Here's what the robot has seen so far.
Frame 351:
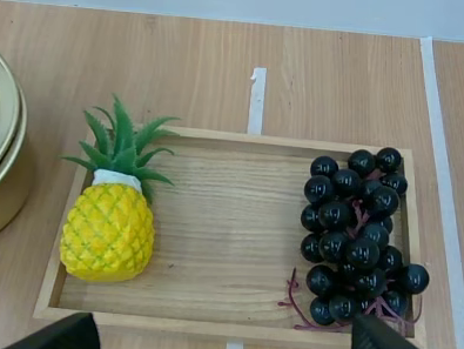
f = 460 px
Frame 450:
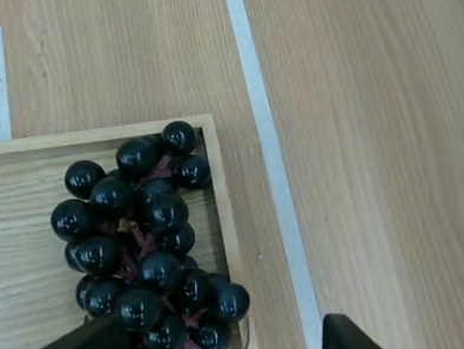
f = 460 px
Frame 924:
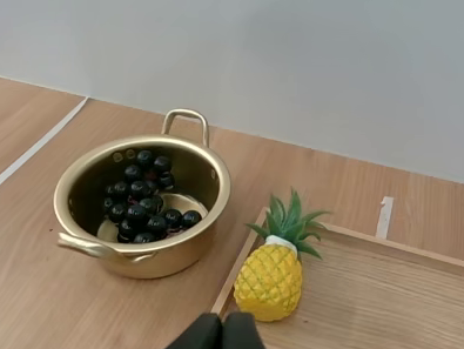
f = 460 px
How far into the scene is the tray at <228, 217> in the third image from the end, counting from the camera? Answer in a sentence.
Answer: Its depth is about 35.0 cm.
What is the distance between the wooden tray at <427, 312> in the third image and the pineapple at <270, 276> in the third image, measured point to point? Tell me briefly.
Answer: About 15.8 cm apart.
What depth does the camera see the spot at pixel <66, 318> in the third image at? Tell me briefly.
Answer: About 42.3 cm.
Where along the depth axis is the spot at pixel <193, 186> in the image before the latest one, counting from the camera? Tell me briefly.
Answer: Somewhere near 26.2 cm.
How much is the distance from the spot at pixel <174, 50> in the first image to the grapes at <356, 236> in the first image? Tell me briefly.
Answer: Straight line: 25.8 cm.
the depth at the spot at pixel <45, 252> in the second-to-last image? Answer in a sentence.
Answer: That's 26.8 cm.
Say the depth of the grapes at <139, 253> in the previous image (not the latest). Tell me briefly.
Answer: Estimated at 23.3 cm.
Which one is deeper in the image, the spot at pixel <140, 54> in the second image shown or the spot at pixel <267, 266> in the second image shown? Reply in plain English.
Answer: Looks like the spot at pixel <140, 54> in the second image shown.
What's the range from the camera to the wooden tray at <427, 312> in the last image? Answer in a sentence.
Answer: The wooden tray at <427, 312> in the last image sits about 40.0 cm away.
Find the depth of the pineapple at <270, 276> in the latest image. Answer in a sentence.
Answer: I'd estimate 37.2 cm.
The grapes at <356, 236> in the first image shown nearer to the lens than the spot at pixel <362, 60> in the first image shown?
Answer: Yes.
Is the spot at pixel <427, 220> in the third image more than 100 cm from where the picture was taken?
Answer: No.
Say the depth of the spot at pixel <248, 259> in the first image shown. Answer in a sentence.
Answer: It's about 33.3 cm away.
